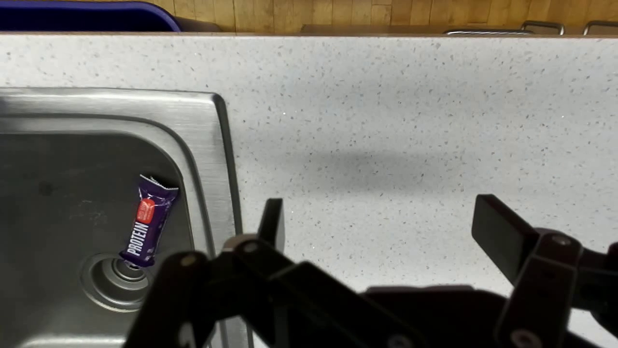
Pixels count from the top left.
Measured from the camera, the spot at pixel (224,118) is 291 mm away.
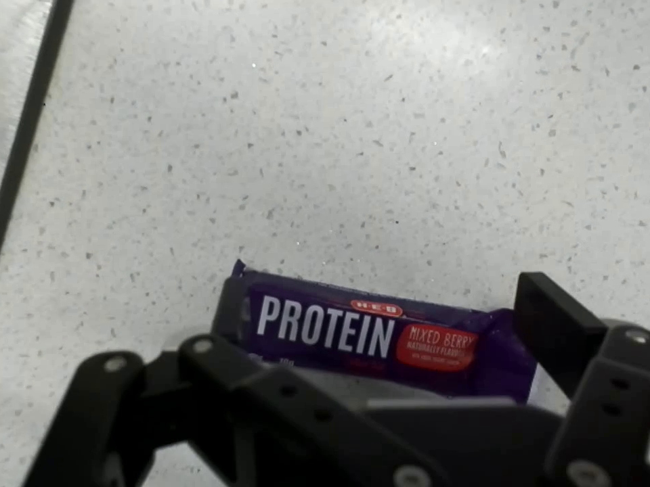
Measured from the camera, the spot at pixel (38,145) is 203 mm away.
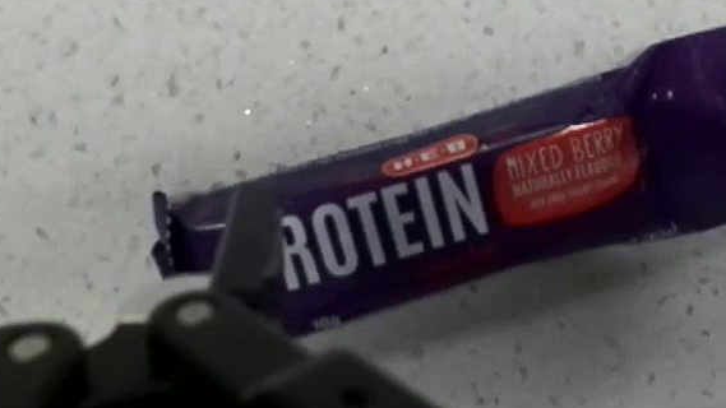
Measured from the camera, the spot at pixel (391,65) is 215 mm away.
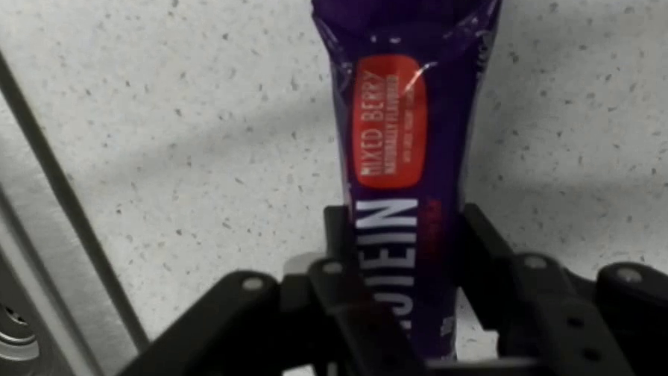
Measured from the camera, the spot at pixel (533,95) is 206 mm away.
